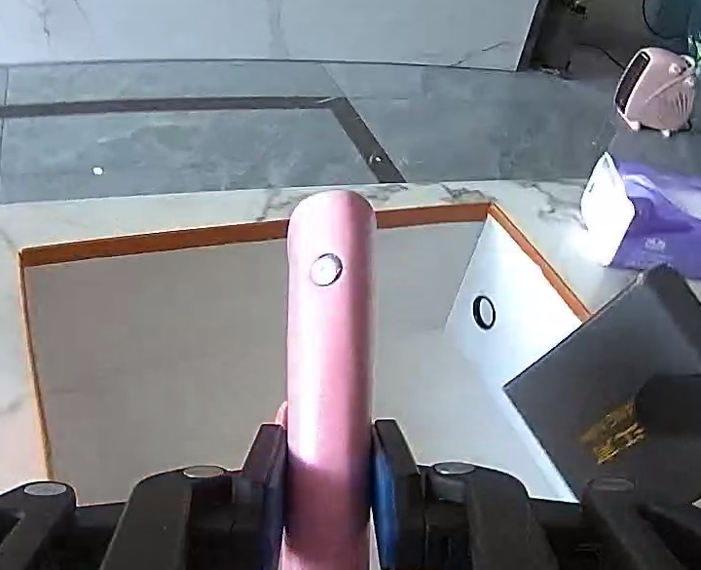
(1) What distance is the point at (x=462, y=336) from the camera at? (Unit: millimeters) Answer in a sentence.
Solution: The distance between the lens and the point at (x=462, y=336) is 492 millimeters.
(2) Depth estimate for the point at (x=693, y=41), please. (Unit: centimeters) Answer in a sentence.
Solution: The depth of the point at (x=693, y=41) is 239.4 centimeters.
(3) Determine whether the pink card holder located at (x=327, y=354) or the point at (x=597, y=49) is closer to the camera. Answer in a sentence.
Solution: Between the pink card holder located at (x=327, y=354) and the point at (x=597, y=49), the one that comes first in depth is the pink card holder located at (x=327, y=354).
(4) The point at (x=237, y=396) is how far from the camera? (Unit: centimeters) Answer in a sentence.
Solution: The distance from the camera to the point at (x=237, y=396) is 43.5 centimeters.
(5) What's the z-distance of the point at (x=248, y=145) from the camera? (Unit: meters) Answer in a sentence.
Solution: The point at (x=248, y=145) sits 1.437 meters from the camera.
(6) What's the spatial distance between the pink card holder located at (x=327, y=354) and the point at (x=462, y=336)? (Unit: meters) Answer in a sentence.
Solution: Measured in 3D, the distance from the pink card holder located at (x=327, y=354) to the point at (x=462, y=336) is 0.377 meters.
